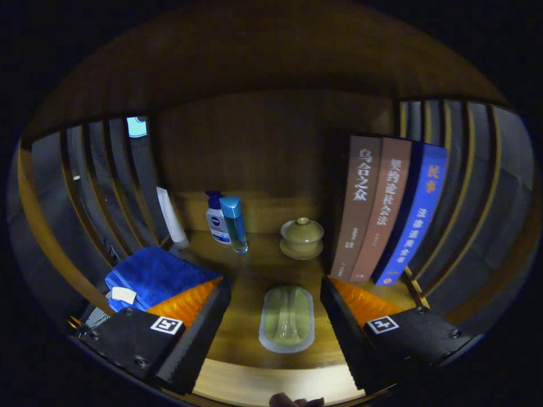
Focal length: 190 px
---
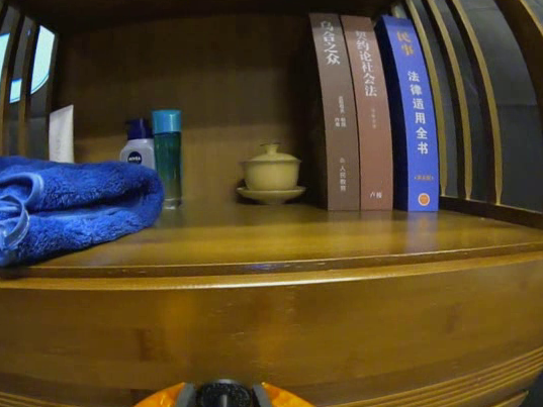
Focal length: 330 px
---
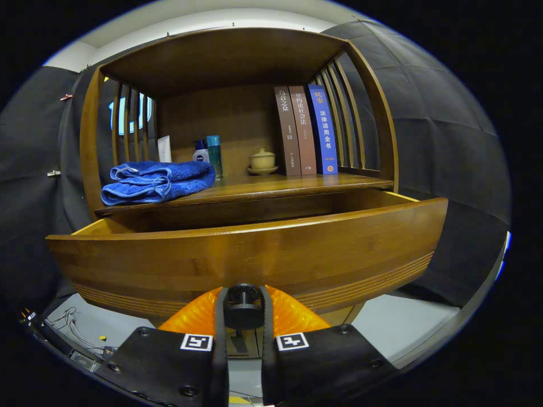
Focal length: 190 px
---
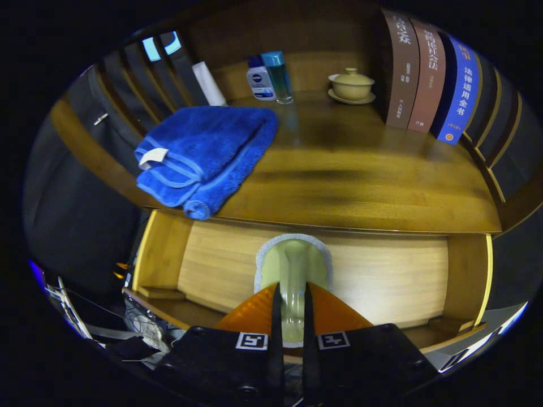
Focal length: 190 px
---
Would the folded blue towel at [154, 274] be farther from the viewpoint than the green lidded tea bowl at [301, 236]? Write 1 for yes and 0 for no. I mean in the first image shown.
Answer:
0
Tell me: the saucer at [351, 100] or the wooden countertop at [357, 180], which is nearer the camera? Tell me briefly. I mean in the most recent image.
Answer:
The wooden countertop is closer.
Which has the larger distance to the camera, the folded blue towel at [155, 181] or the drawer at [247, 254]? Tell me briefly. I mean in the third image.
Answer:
The folded blue towel, by depth.
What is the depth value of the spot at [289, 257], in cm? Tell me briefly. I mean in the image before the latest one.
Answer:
The spot at [289, 257] sits about 14.7 cm away.
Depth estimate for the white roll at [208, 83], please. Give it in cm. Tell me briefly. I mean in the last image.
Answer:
29.6 cm from the camera.
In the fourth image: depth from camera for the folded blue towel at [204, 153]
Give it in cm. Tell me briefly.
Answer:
Close to 19.7 cm.
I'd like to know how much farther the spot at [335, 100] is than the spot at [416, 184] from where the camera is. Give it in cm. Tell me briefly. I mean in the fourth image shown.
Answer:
Close to 13.3 cm.
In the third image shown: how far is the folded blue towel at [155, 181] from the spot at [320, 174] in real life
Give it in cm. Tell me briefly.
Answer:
About 34.3 cm apart.
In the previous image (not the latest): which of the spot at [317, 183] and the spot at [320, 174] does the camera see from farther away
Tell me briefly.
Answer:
The spot at [320, 174], it's more distant.
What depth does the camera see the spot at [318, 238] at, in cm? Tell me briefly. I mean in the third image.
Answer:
14.7 cm, roughly.
